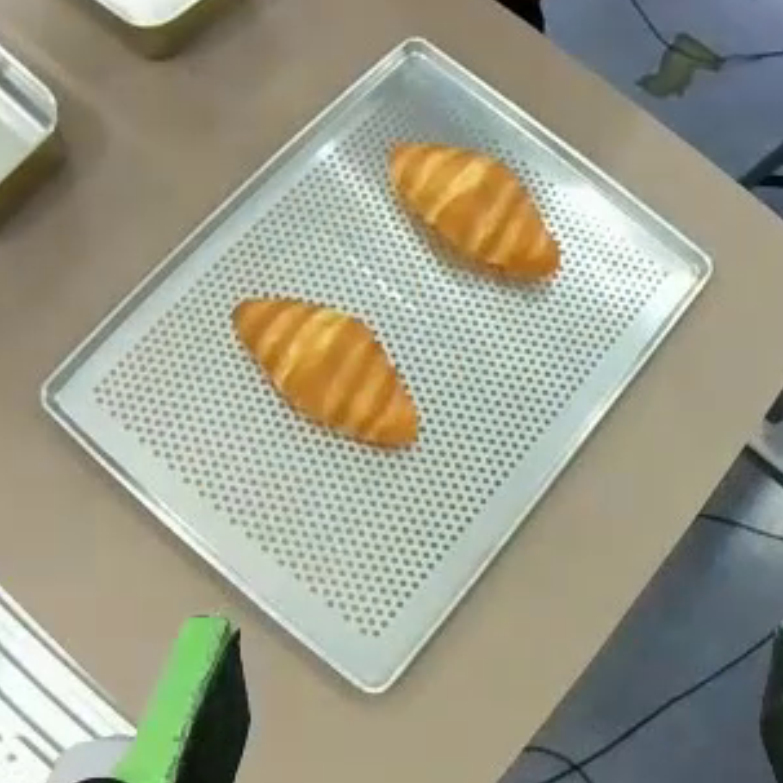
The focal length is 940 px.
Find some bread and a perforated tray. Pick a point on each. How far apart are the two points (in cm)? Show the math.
Bread: at (321, 355), depth ≈ 59.0 cm
Perforated tray: at (350, 541), depth ≈ 60.2 cm
Gap across the image ≈ 12.3 cm
Depth gap = 60.2 - 59.0 = 1.2 cm
Straight-line distance = √(gap across the image² + depth gap²) = √(12.3² + 1.2²) = 12.4 cm
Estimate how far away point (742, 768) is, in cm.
146.9
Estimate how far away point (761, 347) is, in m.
0.704
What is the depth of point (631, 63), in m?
1.879
